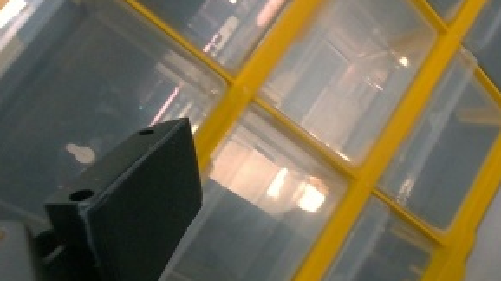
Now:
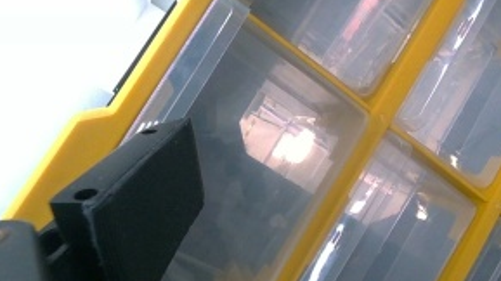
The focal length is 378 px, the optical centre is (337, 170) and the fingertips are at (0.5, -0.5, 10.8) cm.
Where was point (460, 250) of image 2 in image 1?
[331, 224]
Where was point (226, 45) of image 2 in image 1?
out of view
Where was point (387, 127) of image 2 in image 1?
[251, 98]
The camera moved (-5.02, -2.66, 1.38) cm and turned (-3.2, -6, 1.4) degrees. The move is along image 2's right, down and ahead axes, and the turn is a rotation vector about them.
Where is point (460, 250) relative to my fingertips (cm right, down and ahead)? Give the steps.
Same point in image 1: (331, 224)
Lens distortion: small
Corrected for the turn = (331, 224) rotated by (3.2, 6, -1.4) degrees = (372, 202)
Parallax in x = 372 - 460 = -88 px
Pixels from centre = 372 - 337 = 35 px
Depth = (focal length * move right - pixels from centre * move ahead) / parallax = (378 * (-5.02) - 35 * 1.38) / (-88) = (-1897.56 - 48.3) / (-88) = -1945.86 / (-88) = 22.1 cm
Right of the camera = (x - centre x) * depth / focal length = (460 - 337) * 22.1 / 378 = 7.2 cm
Down from the camera = (y - centre y) * depth / focal length = (250 - 170) * 22.1 / 378 = 4.7 cm
Offset = (right, down, depth) - fingertips = (7.2, 4.7, 22.1) - (0.5, -0.5, 10.8) = (6.7, 5.2, 11.3) cm
Between the fingers? no
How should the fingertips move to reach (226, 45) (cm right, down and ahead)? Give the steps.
Same point in image 1: out of view, so can't triangulate
Estimated depth: about 13.9 cm
Right of the camera = (x - centre x) * depth / focal length = (226 - 337) * 13.9 / 378 = -4.1 cm
Down from the camera = (y - centre y) * depth / focal length = (45 - 170) * 13.9 / 378 = -4.6 cm
Offset = (right, down, depth) - fingertips = (-4.1, -4.6, 13.9) - (0.5, -0.5, 10.8) = (-4.6, -4.1, 3.1) cm
Between the fingers? no
